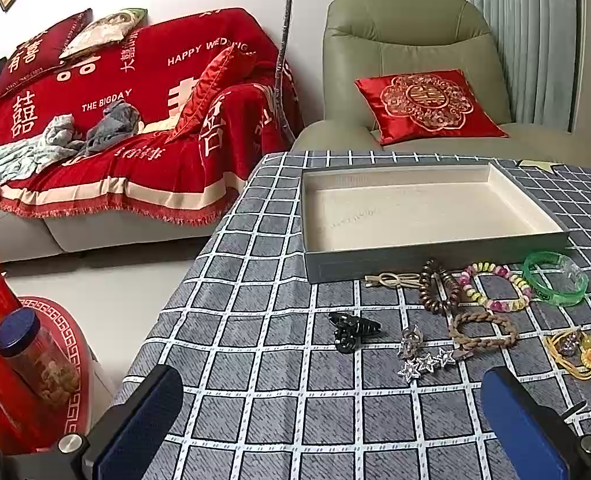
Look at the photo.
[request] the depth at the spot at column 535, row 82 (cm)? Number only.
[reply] 109.6
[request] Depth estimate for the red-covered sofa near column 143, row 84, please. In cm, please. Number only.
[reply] 150.0
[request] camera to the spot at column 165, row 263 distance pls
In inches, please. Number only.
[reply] 54.0
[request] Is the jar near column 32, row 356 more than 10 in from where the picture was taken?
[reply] Yes
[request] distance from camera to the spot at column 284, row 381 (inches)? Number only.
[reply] 9.6
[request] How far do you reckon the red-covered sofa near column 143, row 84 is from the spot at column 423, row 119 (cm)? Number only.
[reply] 129.1
